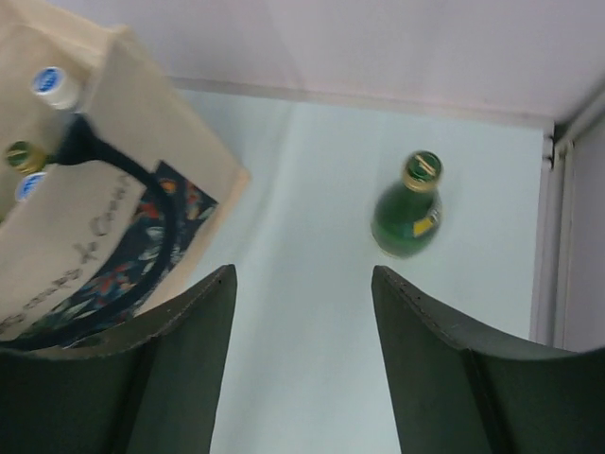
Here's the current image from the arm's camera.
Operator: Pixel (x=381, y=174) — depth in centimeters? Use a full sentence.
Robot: Relative to the camera, pixel (x=381, y=174) sits at a depth of 46.2 cm.
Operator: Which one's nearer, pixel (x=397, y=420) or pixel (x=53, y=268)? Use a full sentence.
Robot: For pixel (x=397, y=420) versus pixel (x=53, y=268), closer to the camera is pixel (x=397, y=420).
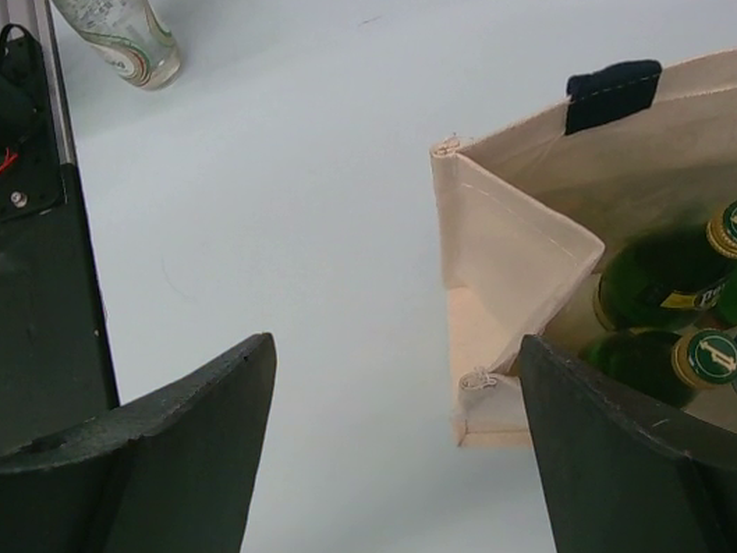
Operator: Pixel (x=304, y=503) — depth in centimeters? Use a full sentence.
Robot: Relative to the camera, pixel (x=304, y=503) sits at a depth of 42.5 cm.
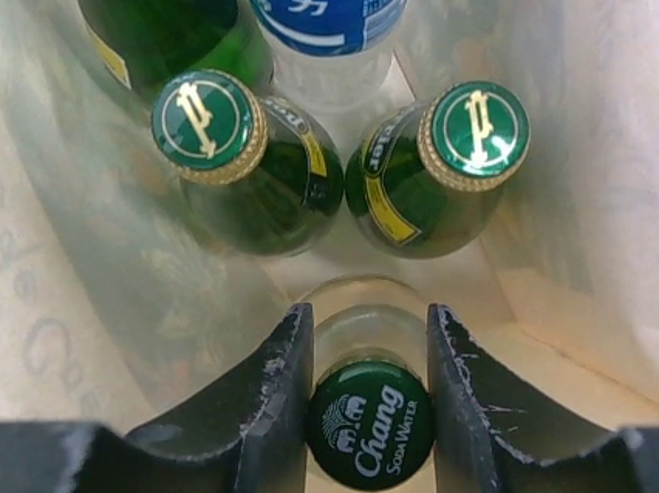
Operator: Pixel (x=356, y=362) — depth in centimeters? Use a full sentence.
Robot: Relative to the camera, pixel (x=356, y=362) sits at a depth of 12.0 cm.
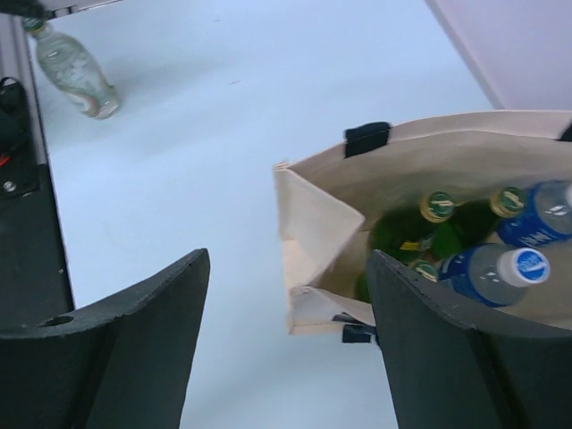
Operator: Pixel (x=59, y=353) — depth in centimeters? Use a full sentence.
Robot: Relative to the camera, pixel (x=59, y=353) sits at a depth of 5.5 cm.
